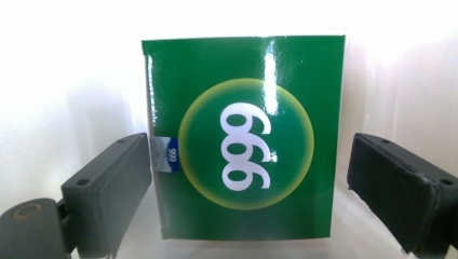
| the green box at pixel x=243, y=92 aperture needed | 6.4 cm. |
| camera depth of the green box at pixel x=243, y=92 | 7.8 cm. |
